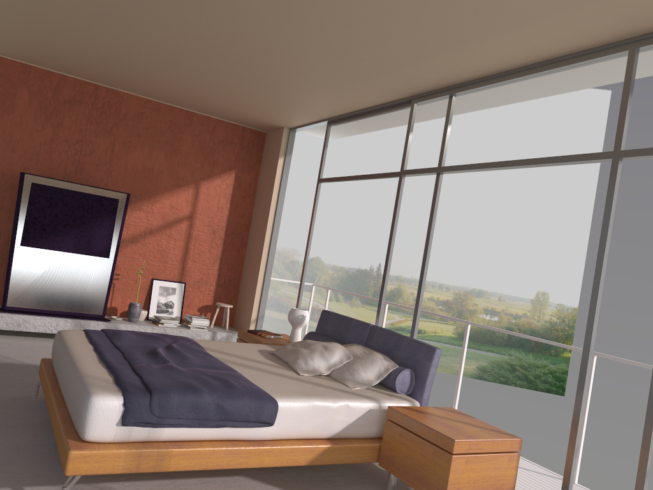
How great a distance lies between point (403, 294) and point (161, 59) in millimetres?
19513

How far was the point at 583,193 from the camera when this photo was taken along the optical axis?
23257mm

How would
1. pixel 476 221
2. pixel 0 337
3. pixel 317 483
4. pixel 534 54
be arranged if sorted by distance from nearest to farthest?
pixel 317 483
pixel 534 54
pixel 0 337
pixel 476 221

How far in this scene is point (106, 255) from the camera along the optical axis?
6.84 meters

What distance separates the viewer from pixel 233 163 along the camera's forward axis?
8.05 meters

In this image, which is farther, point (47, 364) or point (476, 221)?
point (476, 221)

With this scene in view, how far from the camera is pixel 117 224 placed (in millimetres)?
6918

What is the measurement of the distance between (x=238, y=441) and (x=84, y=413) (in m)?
0.87

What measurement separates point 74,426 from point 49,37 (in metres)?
4.22

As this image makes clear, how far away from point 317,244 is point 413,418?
70.2 feet

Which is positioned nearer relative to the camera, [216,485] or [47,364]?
[216,485]

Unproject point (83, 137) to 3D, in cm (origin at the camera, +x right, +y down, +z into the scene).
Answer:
(-302, -134, 705)

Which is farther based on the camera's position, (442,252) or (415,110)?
(442,252)

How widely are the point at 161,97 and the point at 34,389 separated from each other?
4071mm

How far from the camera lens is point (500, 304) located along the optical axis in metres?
23.5

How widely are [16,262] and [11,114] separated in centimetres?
177

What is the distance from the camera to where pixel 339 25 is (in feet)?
13.7

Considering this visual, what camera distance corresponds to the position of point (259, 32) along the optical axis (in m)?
4.56

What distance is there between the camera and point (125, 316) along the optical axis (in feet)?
24.4

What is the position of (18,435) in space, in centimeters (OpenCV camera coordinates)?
(-197, 122, 362)

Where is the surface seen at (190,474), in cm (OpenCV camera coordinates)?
(-83, 141, 347)

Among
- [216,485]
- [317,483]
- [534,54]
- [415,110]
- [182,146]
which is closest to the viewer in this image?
[216,485]

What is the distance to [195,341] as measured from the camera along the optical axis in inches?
187
